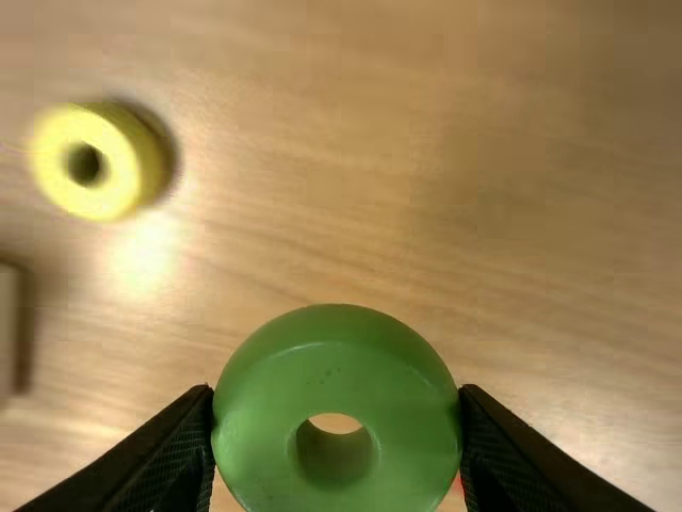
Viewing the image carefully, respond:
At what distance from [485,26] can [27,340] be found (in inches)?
10.22

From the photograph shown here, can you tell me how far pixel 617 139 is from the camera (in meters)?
0.167

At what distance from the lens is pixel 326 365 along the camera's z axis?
7.9cm

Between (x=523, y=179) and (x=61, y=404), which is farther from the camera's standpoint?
(x=61, y=404)

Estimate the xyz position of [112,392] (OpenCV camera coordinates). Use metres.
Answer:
(-0.120, 0.072, 0.221)

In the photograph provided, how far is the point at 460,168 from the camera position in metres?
0.174

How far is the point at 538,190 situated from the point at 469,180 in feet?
0.098

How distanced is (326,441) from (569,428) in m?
0.178

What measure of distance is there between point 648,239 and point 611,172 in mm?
37

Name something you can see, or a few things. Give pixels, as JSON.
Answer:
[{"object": "light green ring", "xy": [256, 428]}]

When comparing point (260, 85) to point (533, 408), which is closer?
point (260, 85)

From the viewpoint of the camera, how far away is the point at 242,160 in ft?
0.580

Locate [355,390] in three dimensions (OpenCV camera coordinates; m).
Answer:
(0.004, 0.025, 0.079)

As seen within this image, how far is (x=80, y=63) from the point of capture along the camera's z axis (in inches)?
6.55

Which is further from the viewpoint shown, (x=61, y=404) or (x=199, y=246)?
(x=61, y=404)

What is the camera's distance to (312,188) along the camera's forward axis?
0.180m

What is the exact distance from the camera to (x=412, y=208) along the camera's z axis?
181 millimetres

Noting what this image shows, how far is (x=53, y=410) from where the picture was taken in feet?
0.745
